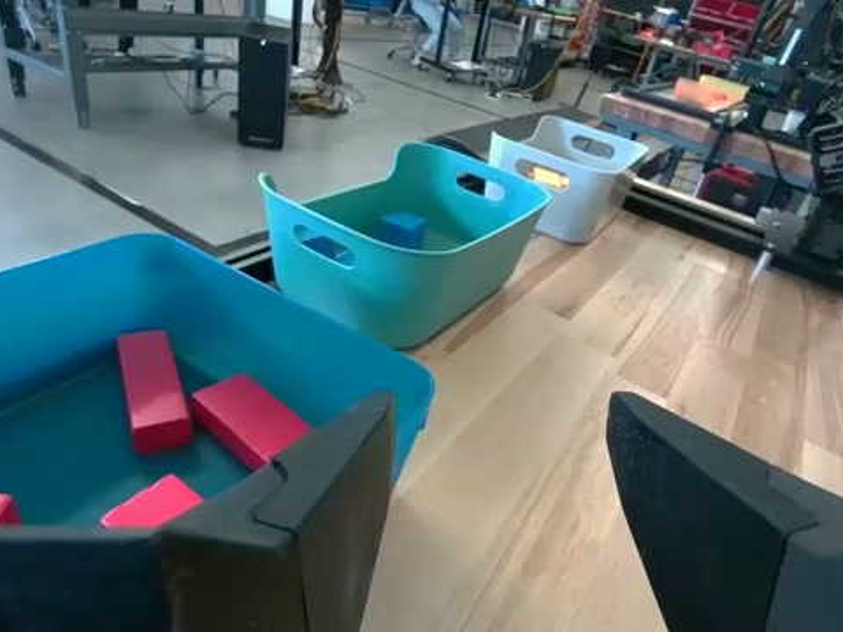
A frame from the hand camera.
tool tip to the blue block at pixel [399, 225], distance please
Answer in inches.
14.1 inches

